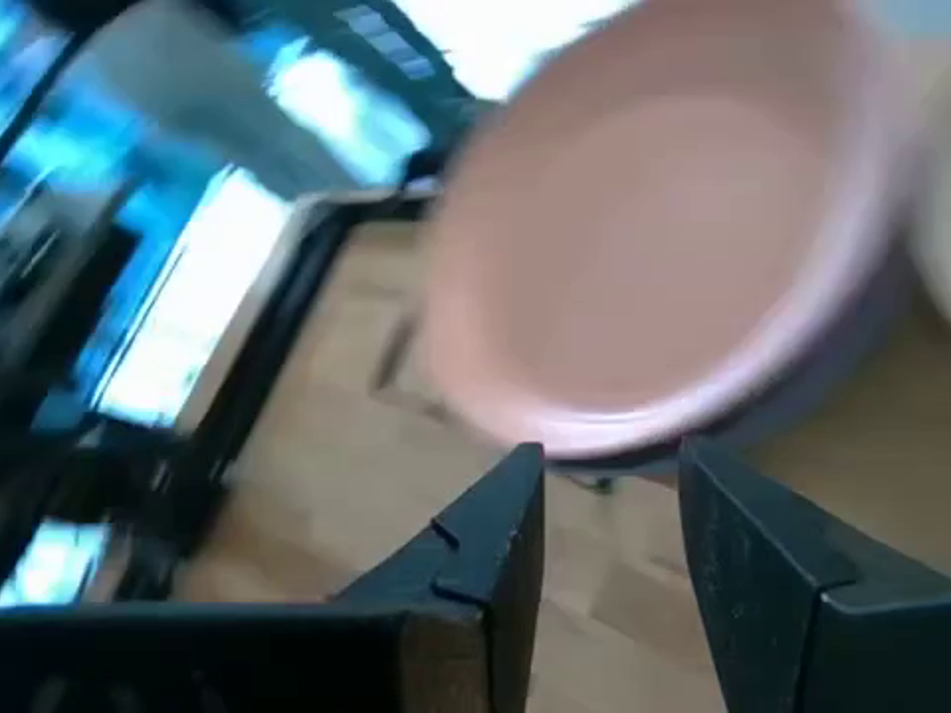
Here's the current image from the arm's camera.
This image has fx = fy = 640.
- end effector line-up move for the pale pink plate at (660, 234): right 30 mm, then up 14 mm
- tool tip to the pale pink plate along axis: 145 mm
